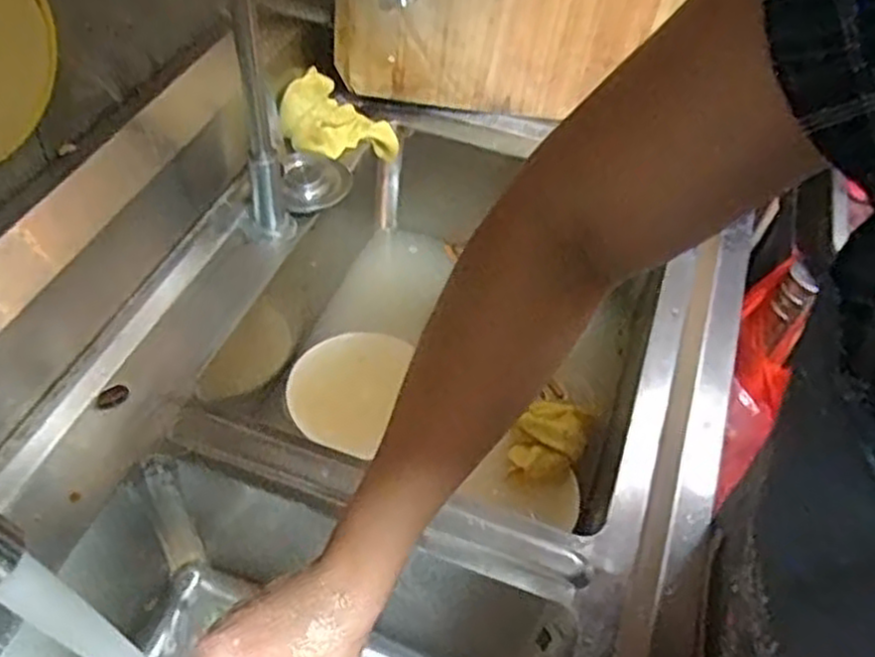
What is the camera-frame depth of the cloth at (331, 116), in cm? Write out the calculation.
Edges: (288, 84), (390, 162)
Actual span across the view ≈ 12.5 cm
Apparent span = √((390 - 288)² + (162 - 84)²) = 128 px
Focal length ≈ 770 px
Depth = focal length × actual span / apparent span = 770 × 12.5 / 128 = 75.2 cm
